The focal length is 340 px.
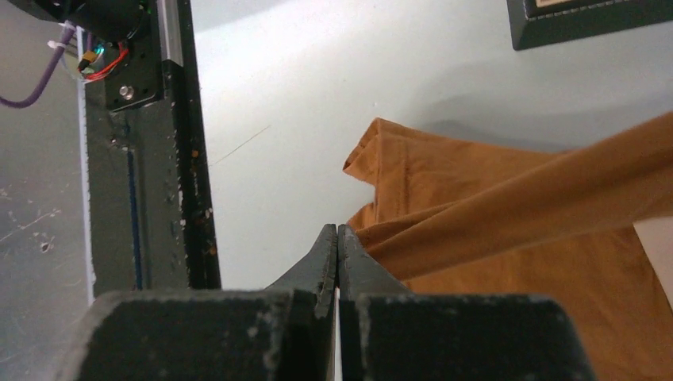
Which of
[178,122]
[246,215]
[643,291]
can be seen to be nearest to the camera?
[643,291]

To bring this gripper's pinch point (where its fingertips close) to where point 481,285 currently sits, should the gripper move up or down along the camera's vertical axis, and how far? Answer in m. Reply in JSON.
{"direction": "down", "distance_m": 0.051}

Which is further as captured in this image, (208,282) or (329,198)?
(208,282)

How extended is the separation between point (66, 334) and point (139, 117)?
0.245 meters

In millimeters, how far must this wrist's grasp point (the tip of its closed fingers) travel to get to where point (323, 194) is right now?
151

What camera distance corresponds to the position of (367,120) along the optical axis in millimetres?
294

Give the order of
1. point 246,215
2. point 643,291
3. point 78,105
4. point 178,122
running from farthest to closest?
point 78,105
point 178,122
point 246,215
point 643,291

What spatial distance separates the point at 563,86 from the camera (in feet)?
0.828

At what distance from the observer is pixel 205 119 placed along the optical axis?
1.128 feet

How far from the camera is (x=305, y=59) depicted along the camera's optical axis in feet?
1.041

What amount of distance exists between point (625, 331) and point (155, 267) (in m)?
0.390

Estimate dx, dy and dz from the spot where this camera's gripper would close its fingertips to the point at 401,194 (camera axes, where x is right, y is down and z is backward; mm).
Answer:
(45, -15, -98)

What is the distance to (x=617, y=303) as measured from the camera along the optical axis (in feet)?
0.743

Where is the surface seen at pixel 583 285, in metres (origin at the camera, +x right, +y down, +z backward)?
(0.169, 0.064, -0.233)

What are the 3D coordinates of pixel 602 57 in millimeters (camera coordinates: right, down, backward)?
(193, -98, -247)

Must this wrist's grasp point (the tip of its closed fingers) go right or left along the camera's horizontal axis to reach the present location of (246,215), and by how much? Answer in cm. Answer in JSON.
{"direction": "left", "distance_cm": 8.6}

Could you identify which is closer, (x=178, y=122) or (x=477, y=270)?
(x=477, y=270)

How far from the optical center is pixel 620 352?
0.223 meters

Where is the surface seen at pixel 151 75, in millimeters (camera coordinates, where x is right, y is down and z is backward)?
(-198, -123, -356)

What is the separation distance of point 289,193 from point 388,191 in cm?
10.0

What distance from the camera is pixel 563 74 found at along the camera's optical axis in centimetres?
25.3

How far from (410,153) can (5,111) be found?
51.2 centimetres

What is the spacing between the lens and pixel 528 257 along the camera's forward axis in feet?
0.793

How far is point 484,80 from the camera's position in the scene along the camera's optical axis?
0.883 ft

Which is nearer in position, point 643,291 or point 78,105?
point 643,291

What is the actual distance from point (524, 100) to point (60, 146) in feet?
1.593

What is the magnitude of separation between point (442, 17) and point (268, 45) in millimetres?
162
